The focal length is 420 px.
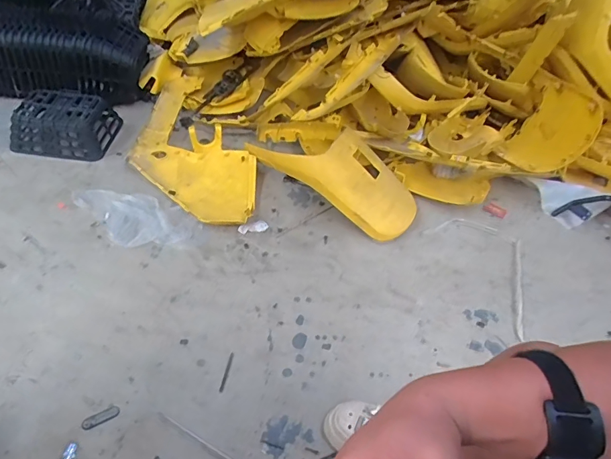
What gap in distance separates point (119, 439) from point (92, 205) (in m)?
0.711

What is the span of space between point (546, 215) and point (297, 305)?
0.959 metres

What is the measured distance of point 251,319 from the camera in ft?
3.326

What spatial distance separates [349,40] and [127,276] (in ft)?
3.621

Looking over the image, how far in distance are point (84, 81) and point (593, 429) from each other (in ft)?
5.706

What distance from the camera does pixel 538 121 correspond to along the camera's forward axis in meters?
1.575

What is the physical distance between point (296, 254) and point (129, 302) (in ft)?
1.504

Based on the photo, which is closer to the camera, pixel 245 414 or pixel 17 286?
pixel 245 414

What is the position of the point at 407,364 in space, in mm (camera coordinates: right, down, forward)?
(235, 312, 969)

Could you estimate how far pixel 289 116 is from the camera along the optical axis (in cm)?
162.6

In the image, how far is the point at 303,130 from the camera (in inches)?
56.36

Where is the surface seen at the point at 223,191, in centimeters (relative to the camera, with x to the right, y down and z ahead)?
(-26.7, -12.3, 134.6)

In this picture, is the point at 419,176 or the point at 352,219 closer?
the point at 352,219

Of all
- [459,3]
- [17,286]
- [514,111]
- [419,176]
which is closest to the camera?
[17,286]

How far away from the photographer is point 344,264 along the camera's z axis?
118.2cm

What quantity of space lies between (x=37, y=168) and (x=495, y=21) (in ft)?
5.387

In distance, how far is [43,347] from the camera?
90.0cm

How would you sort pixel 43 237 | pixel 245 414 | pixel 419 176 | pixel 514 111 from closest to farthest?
pixel 245 414 → pixel 43 237 → pixel 419 176 → pixel 514 111

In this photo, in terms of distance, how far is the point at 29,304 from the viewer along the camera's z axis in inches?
38.34

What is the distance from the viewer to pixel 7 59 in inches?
58.05

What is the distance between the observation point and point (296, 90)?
167.0 cm

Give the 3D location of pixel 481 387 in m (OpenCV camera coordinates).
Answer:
(0.129, 0.116, 0.309)

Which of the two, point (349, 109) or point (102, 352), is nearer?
point (102, 352)
